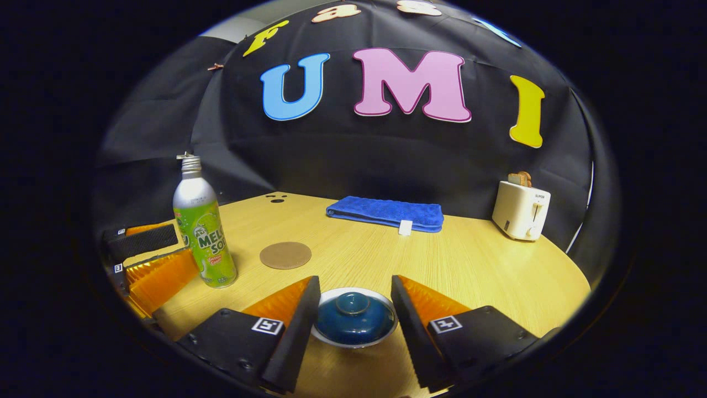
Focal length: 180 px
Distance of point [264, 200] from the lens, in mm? 698 mm
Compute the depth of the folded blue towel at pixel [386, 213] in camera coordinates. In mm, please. 530 mm
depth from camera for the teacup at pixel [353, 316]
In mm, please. 105 mm
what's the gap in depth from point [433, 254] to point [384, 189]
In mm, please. 309 mm
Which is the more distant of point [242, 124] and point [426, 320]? point [242, 124]
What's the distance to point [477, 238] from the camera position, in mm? 384 mm
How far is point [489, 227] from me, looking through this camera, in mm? 455 mm
